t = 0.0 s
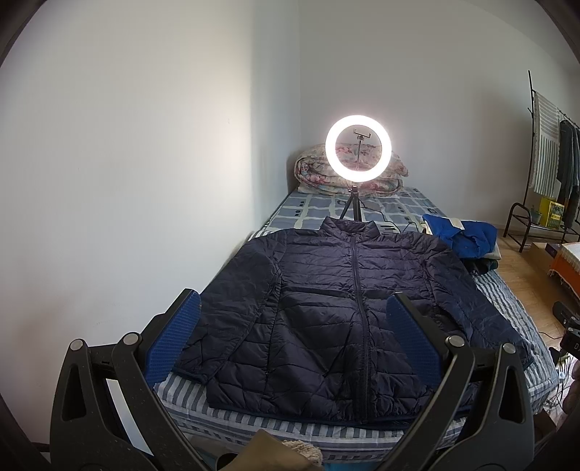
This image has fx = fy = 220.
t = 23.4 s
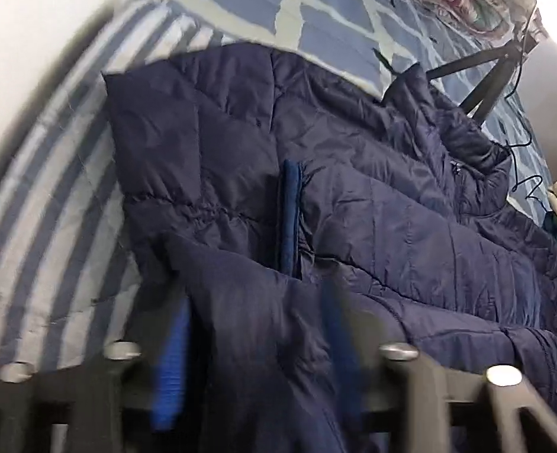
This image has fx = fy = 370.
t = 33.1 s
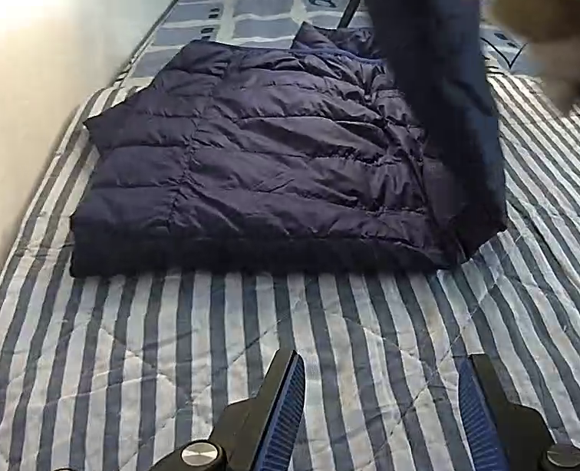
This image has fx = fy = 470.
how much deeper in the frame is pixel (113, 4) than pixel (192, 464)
Pixel (113, 4) is farther by 572 millimetres.
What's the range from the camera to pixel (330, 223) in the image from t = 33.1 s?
339 millimetres, roughly.
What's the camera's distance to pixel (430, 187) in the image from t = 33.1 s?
370 millimetres from the camera.
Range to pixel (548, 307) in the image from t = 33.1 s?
306 millimetres or so.
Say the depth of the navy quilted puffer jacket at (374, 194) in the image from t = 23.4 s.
I'd estimate 269 millimetres.
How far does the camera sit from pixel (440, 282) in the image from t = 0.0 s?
Looks like 522 millimetres.
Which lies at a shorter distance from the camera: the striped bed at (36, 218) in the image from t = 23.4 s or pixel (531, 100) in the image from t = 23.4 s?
The striped bed at (36, 218) in the image from t = 23.4 s is the nearer one.
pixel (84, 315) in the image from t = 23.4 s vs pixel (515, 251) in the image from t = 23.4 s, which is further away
Probably pixel (515, 251) in the image from t = 23.4 s.
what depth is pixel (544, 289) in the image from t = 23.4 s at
It's 413 millimetres away.
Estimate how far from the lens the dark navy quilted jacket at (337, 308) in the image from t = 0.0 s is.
476 millimetres.
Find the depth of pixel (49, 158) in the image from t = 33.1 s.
475 millimetres, roughly.
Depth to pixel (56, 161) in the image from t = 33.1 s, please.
Roughly 455 millimetres.
